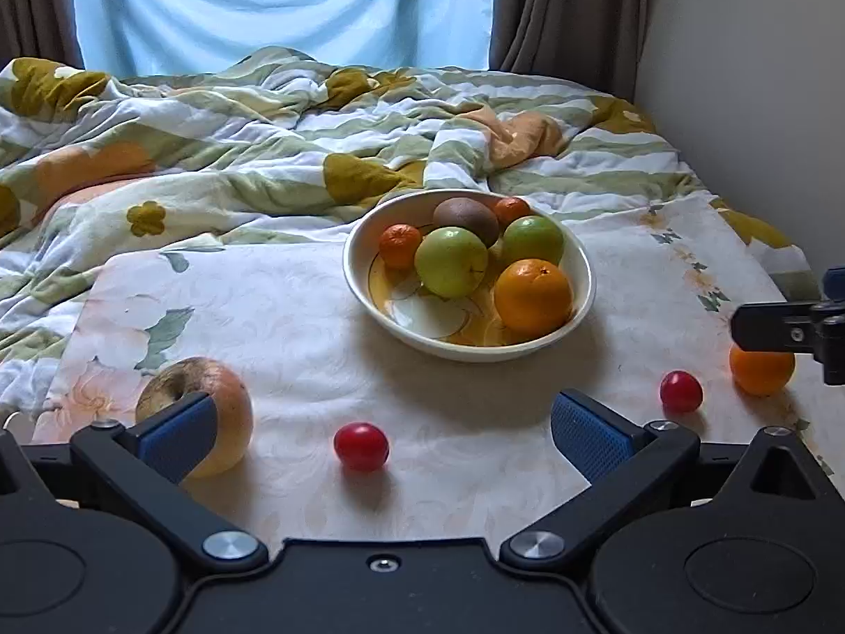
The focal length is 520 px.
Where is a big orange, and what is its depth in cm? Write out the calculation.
Location: (532, 295)
Endpoints: (515, 261), (550, 331)
Span in the image = √((550 - 515)² + (331 - 261)²) = 78 px
Physical span ≈ 5.5 cm
Distance from the camera = focal length × physical span / span in the image = 520 × 5.5 / 78 = 36.7 cm
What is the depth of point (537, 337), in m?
0.358
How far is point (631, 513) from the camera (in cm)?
6.9
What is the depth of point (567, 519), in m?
0.067
